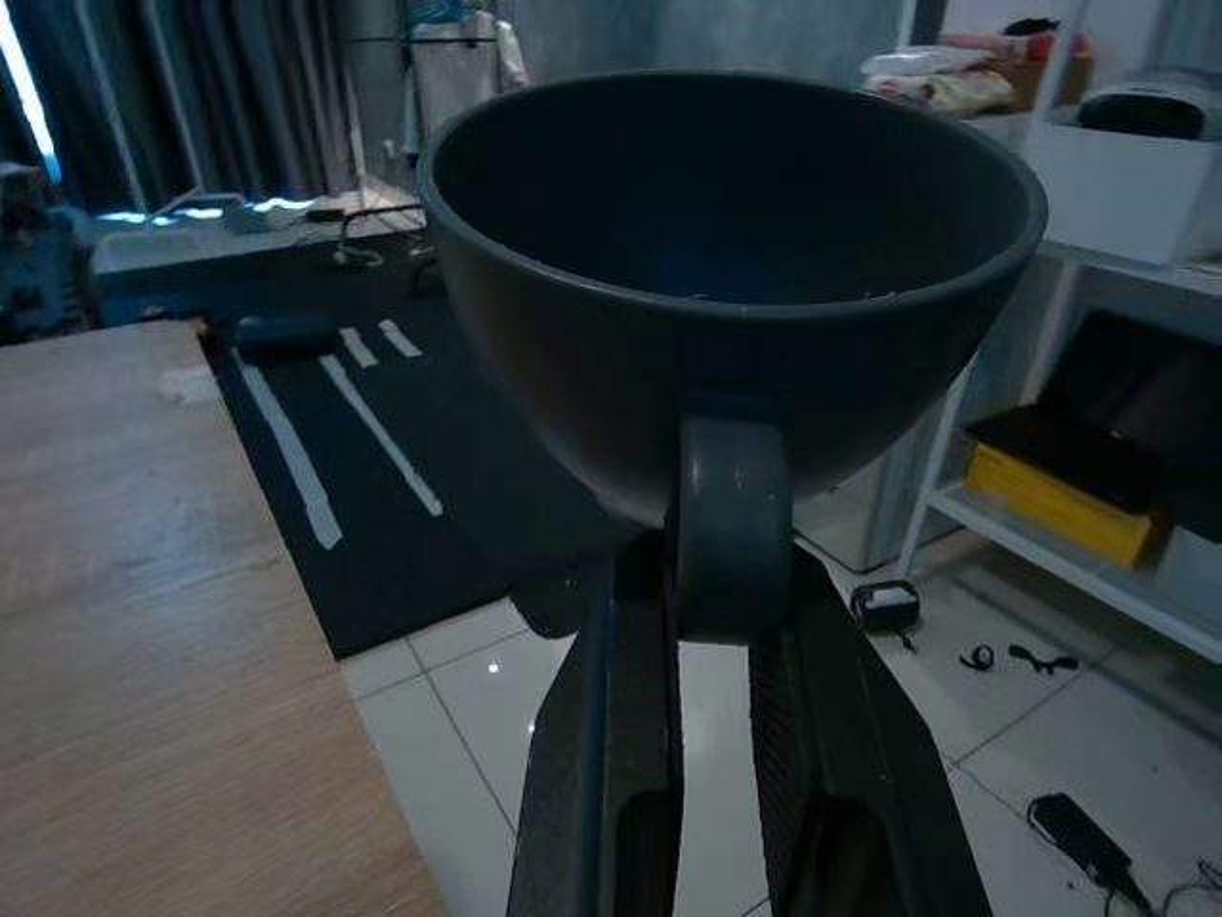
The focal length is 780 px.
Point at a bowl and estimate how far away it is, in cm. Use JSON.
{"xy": [736, 251], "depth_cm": 16.0}
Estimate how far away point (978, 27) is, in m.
1.19
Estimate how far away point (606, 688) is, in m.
0.07
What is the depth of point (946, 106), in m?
0.98
